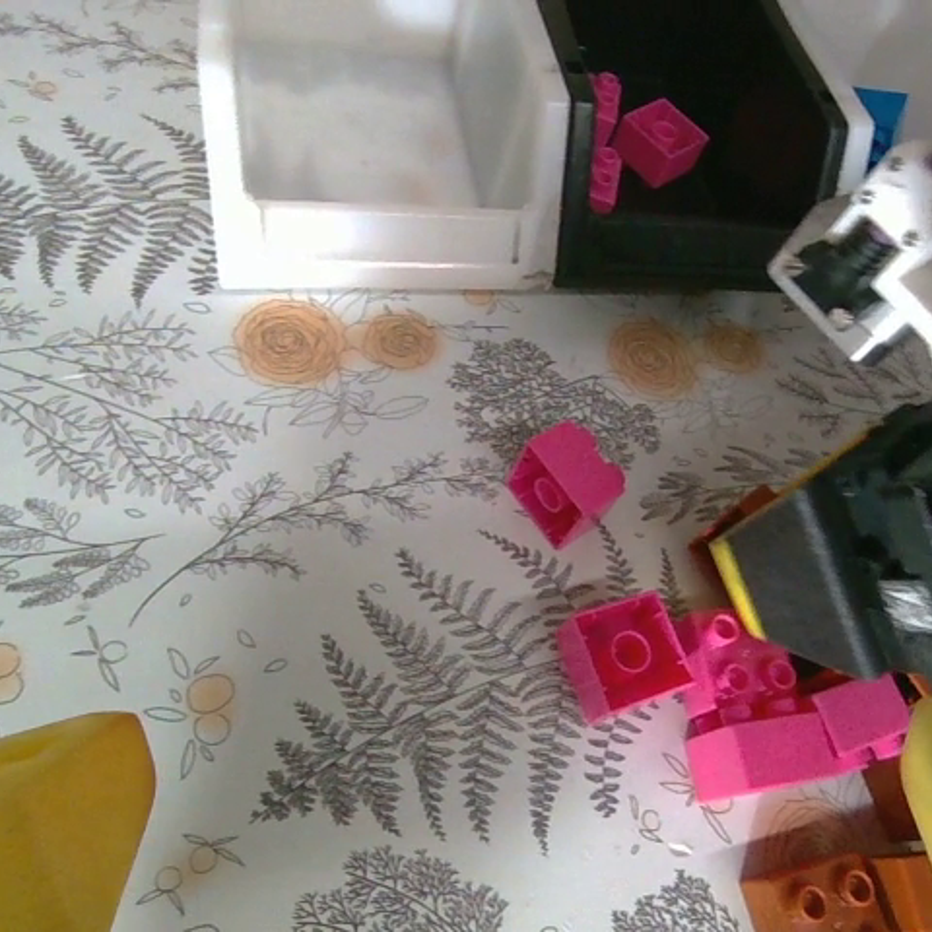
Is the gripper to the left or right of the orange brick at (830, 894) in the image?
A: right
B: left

B

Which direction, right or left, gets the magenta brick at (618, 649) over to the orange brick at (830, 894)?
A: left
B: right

B

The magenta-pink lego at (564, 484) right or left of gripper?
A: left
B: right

B

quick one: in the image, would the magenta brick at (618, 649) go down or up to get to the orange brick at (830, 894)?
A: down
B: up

A

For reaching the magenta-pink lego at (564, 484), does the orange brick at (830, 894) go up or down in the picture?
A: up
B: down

A

